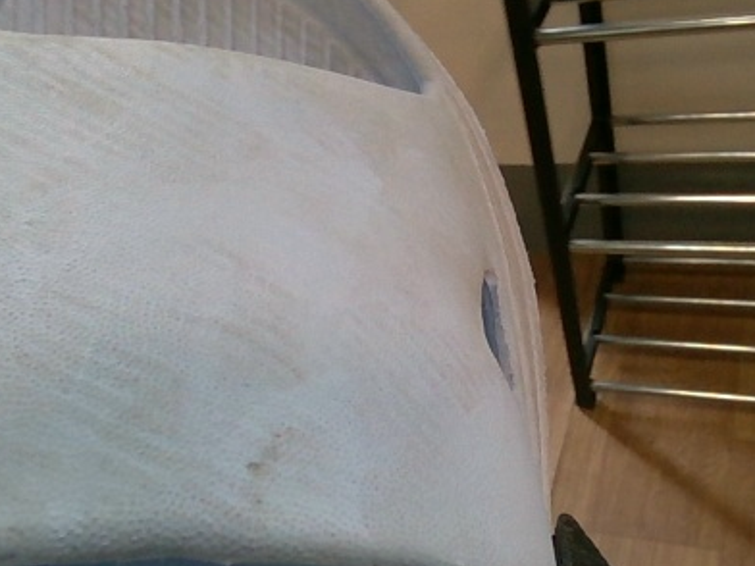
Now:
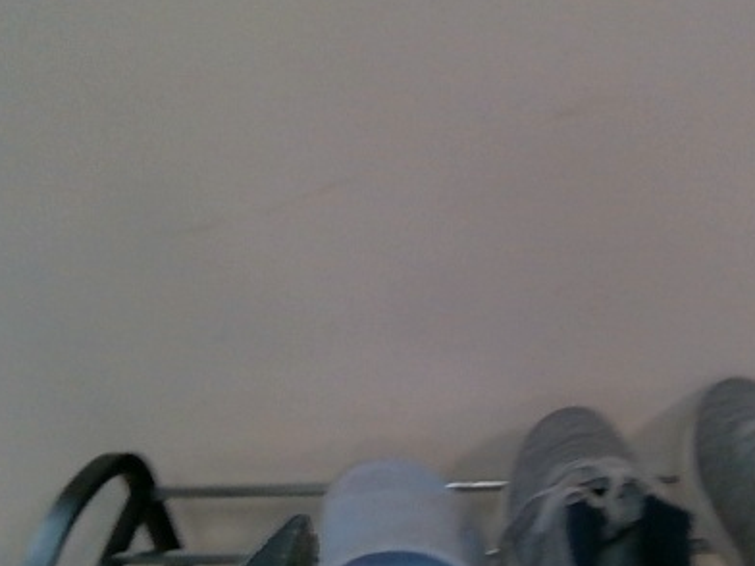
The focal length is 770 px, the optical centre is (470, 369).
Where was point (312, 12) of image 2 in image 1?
out of view
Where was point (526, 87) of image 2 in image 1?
out of view
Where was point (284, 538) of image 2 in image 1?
on the gripper
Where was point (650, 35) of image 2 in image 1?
out of view
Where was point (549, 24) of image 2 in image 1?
out of view
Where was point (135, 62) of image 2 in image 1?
out of view
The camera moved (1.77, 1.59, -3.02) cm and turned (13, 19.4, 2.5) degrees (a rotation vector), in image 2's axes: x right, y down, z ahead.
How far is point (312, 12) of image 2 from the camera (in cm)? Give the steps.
Same point in image 1: out of view, so can't triangulate
Depth by eye ≈ 37.0 cm
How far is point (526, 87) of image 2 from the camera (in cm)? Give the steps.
Same point in image 1: out of view, so can't triangulate
Depth by eye ≈ 39.3 cm
